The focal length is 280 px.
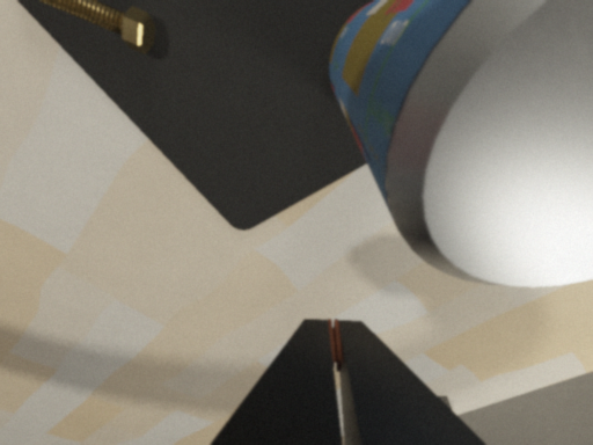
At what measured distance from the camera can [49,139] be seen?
0.177 metres

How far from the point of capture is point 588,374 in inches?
56.14

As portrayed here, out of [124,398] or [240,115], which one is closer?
[240,115]

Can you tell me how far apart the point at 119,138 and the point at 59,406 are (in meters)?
0.434

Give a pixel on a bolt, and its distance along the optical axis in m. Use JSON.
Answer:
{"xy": [114, 20], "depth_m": 0.130}

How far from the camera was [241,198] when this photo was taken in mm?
194

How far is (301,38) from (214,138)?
0.073 meters

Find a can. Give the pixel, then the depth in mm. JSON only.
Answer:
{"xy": [477, 131], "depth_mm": 34}

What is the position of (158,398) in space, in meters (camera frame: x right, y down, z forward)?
(-0.181, 0.230, 0.369)

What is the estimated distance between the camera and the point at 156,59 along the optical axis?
14.9 centimetres

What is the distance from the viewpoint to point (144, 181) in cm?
19.2

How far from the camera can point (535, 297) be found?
9.59 inches

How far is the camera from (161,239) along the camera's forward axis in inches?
8.65

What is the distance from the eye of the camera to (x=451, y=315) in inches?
10.25

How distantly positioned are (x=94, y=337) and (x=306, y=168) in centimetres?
29.3

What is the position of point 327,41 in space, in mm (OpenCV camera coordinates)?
(15, -91, 142)

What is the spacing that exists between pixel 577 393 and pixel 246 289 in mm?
2208

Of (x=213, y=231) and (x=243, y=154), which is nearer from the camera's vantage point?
(x=243, y=154)
